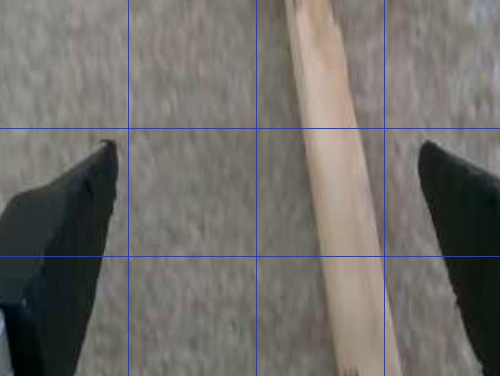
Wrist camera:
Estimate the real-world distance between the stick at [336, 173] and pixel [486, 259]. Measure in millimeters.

57

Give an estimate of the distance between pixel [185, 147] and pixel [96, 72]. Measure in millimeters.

33

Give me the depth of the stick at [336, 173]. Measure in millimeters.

156

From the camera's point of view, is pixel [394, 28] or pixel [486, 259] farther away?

pixel [394, 28]

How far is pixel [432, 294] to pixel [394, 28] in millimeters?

64

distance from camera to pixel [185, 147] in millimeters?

163

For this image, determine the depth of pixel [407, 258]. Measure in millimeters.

165

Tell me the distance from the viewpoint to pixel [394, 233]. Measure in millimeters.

165

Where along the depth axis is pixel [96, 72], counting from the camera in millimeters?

163

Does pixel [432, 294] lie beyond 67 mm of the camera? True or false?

true

